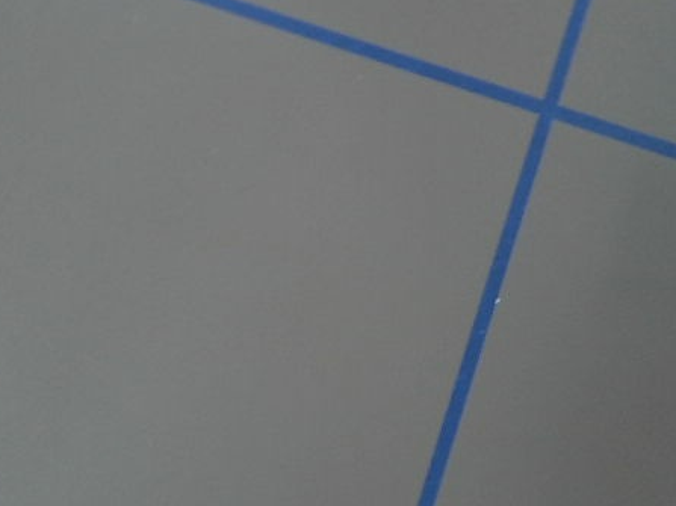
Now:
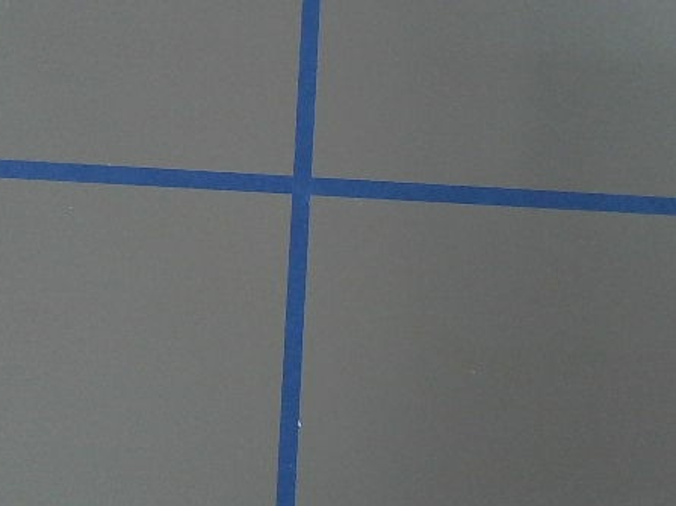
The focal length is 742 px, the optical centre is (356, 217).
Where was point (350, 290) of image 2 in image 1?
[566, 202]
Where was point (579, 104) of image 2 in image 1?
out of view
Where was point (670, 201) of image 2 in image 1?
out of view
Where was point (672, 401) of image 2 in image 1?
out of view
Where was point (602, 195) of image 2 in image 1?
out of view
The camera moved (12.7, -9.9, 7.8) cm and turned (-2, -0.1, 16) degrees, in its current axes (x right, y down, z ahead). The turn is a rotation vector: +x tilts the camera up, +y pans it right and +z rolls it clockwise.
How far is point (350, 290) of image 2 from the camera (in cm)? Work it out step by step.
Match in image 1: (566, 202)
Lens distortion: small
Without the rotation = (566, 202) rotated by (2, 0.1, -16) degrees = (552, 119)
Disparity in x = 552 - 350 = 202 px
Pixels from centre = 552 - 356 = 196 px
Depth = (focal length * move right - pixels from centre * move ahead) / disparity = (742 * 12.7 - 196 * 7.8) / 202 = (9423.4 - 1528.8) / 202 = 7894.6 / 202 = 39.1 cm
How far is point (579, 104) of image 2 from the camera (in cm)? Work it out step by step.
Match in image 1: out of view, so can't triangulate
Estimated depth ~ 40.2 cm
